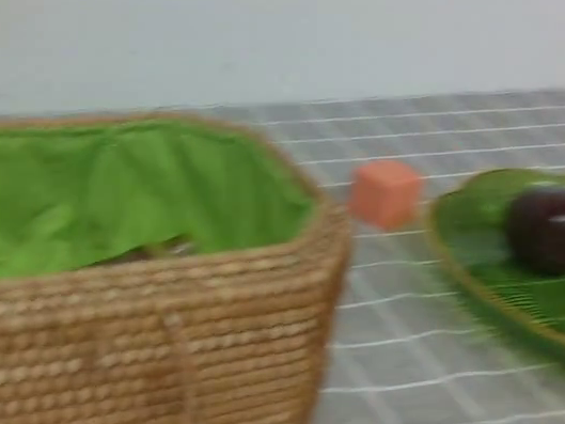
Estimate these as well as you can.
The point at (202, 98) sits 31.5 inches from the camera.
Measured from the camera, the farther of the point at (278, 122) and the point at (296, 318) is the point at (278, 122).
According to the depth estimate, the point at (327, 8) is 32.1 inches from the camera.
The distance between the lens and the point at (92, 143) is 19.8 inches.
